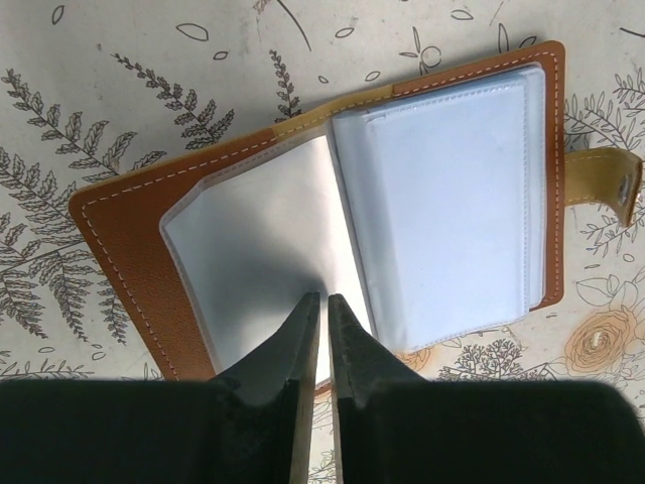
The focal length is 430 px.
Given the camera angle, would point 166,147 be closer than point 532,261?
Yes

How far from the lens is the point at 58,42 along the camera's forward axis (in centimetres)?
11.7

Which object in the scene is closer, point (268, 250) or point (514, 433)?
point (514, 433)

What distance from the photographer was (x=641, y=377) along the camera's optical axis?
23.1 cm

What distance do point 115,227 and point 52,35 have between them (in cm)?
5.3

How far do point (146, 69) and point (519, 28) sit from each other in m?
0.117

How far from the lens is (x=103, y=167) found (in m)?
0.132

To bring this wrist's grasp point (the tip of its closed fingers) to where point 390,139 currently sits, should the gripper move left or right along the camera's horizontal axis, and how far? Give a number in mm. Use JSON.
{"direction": "right", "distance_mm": 20}

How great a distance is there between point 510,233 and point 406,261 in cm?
4.1

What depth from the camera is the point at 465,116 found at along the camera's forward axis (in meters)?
0.137

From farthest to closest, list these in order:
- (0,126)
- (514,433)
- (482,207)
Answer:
1. (482,207)
2. (0,126)
3. (514,433)

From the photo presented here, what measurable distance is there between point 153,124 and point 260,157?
1.36 inches

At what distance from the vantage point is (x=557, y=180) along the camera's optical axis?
159 millimetres

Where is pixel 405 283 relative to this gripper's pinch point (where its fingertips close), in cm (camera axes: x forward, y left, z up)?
(0.7, -2.9, 0.5)

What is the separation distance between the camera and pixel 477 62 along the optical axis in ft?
0.454

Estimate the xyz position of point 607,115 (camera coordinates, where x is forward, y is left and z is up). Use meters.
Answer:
(0.160, -0.107, 0.047)

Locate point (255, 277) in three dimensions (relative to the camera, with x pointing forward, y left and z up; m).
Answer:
(0.136, 0.021, -0.011)

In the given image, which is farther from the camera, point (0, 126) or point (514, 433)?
point (0, 126)

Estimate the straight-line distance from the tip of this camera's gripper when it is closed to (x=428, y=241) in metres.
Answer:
0.042

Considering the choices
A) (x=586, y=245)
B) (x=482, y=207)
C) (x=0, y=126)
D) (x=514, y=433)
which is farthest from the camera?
(x=586, y=245)

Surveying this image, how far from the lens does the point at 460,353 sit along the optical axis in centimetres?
19.6

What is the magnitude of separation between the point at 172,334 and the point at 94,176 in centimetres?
5.4

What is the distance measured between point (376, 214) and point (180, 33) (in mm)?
79

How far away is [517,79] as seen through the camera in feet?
0.443

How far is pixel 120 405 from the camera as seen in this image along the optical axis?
3.2cm

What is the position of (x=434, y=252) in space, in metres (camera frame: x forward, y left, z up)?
(0.153, -0.040, -0.004)

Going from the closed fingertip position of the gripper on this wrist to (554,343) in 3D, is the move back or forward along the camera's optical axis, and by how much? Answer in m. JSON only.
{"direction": "forward", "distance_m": 0.056}
